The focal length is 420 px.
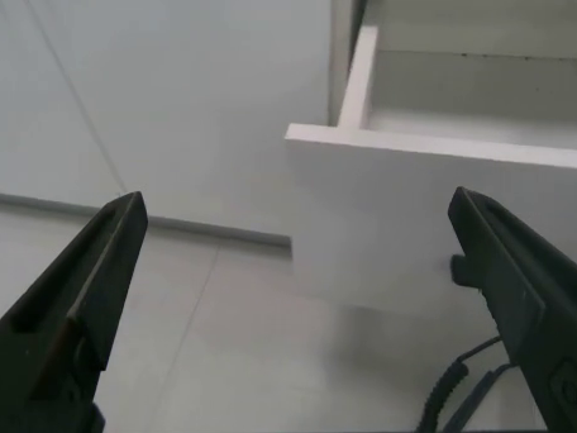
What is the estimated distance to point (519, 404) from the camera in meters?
0.639

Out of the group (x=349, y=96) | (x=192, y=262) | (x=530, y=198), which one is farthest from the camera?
(x=192, y=262)

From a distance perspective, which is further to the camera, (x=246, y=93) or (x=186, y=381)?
(x=186, y=381)

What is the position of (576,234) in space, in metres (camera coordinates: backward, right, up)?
(-0.296, 0.199, -0.013)

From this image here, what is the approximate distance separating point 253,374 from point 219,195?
0.311 meters

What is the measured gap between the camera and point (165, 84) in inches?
22.02

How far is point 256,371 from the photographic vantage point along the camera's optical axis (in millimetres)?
704

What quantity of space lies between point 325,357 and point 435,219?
469mm

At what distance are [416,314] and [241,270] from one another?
1.558 ft

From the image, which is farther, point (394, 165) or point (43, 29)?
point (43, 29)

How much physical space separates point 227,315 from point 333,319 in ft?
0.649

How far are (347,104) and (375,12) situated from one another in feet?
0.496

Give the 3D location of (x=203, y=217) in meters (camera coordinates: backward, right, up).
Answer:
(-0.766, -0.163, 0.000)

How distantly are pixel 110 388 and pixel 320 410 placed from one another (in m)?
0.364

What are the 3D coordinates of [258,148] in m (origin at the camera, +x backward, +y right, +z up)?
(-0.614, -0.048, 0.101)

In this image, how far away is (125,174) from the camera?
720 mm

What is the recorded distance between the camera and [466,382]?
0.666m

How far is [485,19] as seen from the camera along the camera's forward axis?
0.597m

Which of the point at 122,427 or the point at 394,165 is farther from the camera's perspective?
the point at 122,427

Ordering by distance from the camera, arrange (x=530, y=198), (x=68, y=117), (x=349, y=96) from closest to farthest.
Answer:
(x=530, y=198) → (x=349, y=96) → (x=68, y=117)

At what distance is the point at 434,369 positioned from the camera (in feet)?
2.265

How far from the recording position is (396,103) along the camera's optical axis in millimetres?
583

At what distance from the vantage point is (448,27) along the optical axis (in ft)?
2.021
